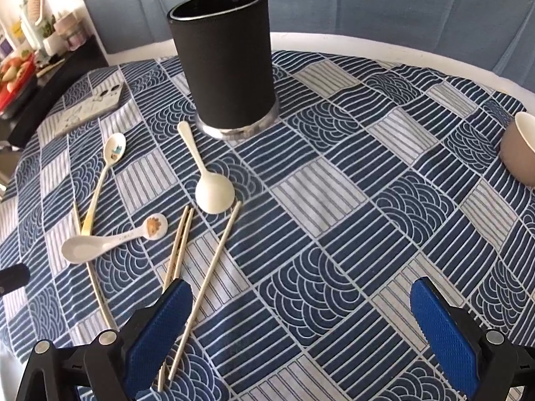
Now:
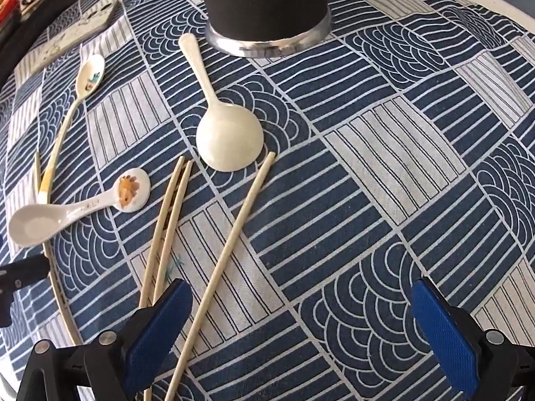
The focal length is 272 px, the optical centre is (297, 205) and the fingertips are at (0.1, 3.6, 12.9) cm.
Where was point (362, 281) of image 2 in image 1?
[295, 271]
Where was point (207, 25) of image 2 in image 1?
[196, 114]
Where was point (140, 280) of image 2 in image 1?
[162, 280]
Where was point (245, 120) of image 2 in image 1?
[224, 183]
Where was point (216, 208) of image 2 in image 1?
[209, 235]
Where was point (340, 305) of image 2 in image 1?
[282, 285]
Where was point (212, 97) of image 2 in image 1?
[203, 169]
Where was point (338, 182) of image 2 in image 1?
[279, 215]
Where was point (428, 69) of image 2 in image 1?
[344, 134]
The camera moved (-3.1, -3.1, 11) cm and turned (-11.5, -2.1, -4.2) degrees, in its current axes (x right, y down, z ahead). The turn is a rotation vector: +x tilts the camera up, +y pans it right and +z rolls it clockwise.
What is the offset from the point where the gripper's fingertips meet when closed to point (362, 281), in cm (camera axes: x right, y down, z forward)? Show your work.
In image 1: (295, 271)
Lens distortion: small
Without the rotation = (295, 271) rotated by (11.5, 2.1, 4.2) degrees = (302, 215)
Disparity in y = 215 − 281 = -66 px
Pixels from centre = 215 − 205 = 10 px
Depth = (focal length × move down − pixels from centre × move ahead) ÷ disparity = (272 × (-3.1) − 10 × 11) ÷ (-66) = (-843.2 − 110) ÷ (-66) = -953.2 ÷ (-66) = 14.4 cm
Right of the camera ≈ 3.7 cm
Down from the camera ≈ 4.3 cm
From the fingertips = (right, down, depth) − fingertips = (3.7, 4.3, 14.4) − (0.1, 3.6, 12.9) = (3.6, 0.7, 1.5) cm
Is that point where the fingertips would close? maybe
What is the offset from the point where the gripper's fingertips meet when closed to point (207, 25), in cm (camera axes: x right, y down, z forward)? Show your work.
In image 1: (196, 114)
Lens distortion: too large to triangulate
Depth ≈ 20.0 cm
Right of the camera ≈ -8.3 cm
Down from the camera ≈ -16.6 cm
From the fingertips = (right, down, depth) − fingertips = (-8.3, -16.6, 20.0) − (0.1, 3.6, 12.9) = (-8.4, -20.2, 7.1) cm
Is that point where the fingertips would close? no
